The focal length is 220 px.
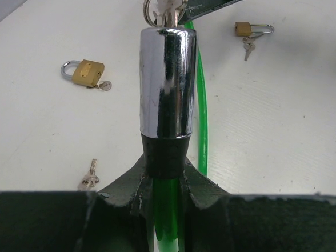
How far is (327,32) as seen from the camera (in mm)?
422

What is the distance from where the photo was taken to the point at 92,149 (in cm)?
33.2

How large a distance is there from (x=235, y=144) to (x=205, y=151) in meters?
0.05

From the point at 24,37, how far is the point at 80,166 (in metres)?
0.32

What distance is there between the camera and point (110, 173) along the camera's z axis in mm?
315

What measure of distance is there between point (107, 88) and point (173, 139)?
32.1 cm

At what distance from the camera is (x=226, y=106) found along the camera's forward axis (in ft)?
1.17

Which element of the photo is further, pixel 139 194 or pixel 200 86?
pixel 200 86

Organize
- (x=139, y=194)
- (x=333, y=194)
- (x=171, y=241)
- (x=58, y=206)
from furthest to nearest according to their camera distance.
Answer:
(x=333, y=194) > (x=171, y=241) > (x=139, y=194) > (x=58, y=206)

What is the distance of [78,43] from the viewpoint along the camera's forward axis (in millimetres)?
434

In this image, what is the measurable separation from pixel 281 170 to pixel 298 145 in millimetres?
47

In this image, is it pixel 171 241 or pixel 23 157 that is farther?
pixel 23 157

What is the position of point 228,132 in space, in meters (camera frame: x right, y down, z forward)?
(0.090, 0.009, 0.337)

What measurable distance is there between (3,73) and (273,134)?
1.574 feet

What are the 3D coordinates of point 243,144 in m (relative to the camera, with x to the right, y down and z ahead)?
(0.110, 0.027, 0.327)

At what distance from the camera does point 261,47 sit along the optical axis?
41.2cm

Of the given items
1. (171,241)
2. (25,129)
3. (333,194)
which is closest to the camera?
(171,241)

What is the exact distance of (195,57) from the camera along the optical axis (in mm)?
83

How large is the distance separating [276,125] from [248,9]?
0.27 m

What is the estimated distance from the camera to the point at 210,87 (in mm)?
375

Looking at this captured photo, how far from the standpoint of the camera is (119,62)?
16.07 inches

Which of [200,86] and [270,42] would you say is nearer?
[200,86]

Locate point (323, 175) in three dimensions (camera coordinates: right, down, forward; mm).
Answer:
(211, 67, 302)
